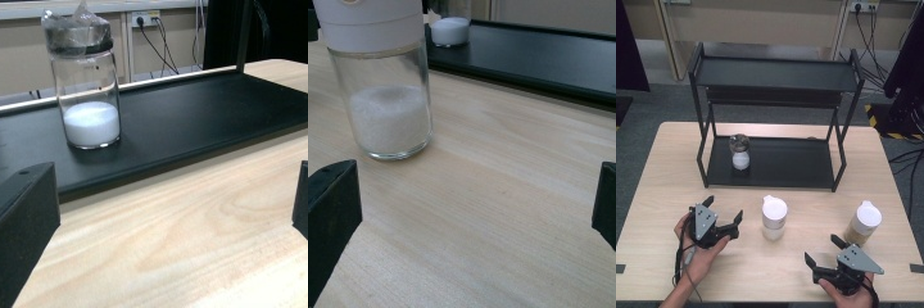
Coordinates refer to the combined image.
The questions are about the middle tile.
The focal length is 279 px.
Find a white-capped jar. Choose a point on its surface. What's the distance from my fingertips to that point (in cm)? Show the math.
Where the fingertips would meet: at (472, 175), depth ≈ 11.2 cm
White-capped jar: at (385, 96), depth ≈ 16.9 cm
Forward = object depth - fingertip depth = 16.9 - 11.2 = 5.7 cm
Right of the fingertips ≈ -4.8 cm
Down from the fingertips ≈ -4.4 cm
Distance = √(forward² + right² + down²) = √(5.7² + (-4.8)² + (-4.4)²) = 8.7 cm
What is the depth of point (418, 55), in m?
0.167
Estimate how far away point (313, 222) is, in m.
0.066
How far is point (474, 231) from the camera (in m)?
0.156
